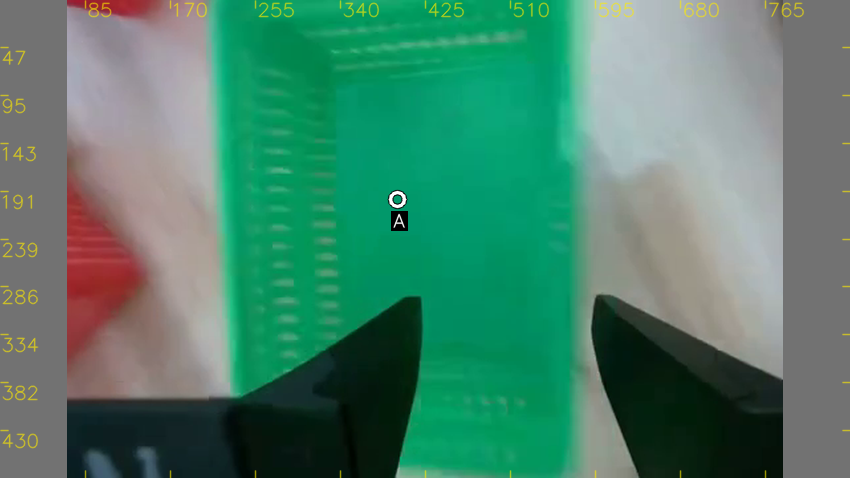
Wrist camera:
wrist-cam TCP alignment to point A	left: 4.4 cm, up: 0.1 cm
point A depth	20.9 cm
